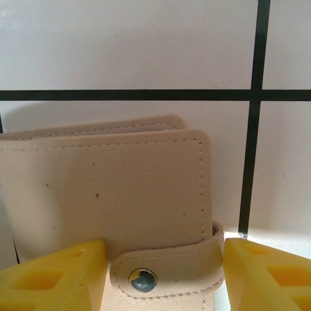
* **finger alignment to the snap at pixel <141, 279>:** left 0.008 metres, down 0.003 metres
